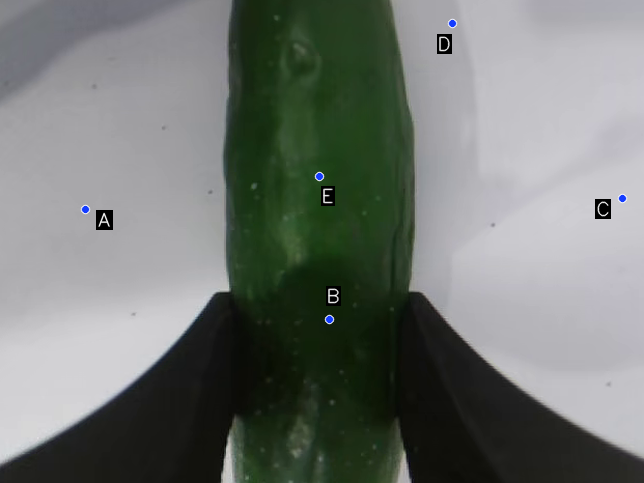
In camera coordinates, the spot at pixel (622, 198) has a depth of 14.3 cm.
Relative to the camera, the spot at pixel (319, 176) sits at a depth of 9.5 cm.
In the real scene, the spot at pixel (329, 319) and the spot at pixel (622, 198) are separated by 9.7 cm, point to point.
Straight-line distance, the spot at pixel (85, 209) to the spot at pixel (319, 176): 7.0 cm.
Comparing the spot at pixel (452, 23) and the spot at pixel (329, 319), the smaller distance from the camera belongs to the spot at pixel (329, 319).
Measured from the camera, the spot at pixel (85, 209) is 13.1 cm away.
